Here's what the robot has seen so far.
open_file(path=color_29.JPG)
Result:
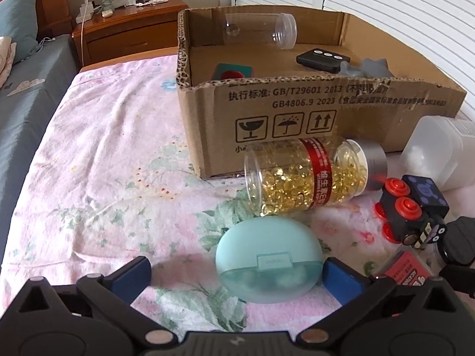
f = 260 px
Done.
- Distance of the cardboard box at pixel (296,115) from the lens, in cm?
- From where the picture was taken, the cardboard box at pixel (296,115) is about 15.5 centimetres away.
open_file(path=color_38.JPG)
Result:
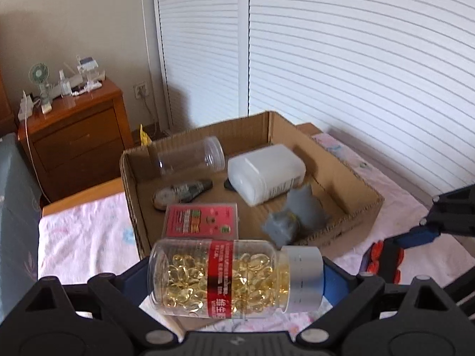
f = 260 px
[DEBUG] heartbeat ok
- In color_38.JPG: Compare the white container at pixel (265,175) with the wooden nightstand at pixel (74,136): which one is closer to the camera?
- Between the white container at pixel (265,175) and the wooden nightstand at pixel (74,136), the one more in the foreground is the white container.
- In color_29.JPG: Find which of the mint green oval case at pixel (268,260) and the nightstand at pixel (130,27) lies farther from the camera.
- Comparing the nightstand at pixel (130,27) and the mint green oval case at pixel (268,260), the more distant object is the nightstand.
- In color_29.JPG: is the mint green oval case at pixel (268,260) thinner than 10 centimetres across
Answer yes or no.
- yes
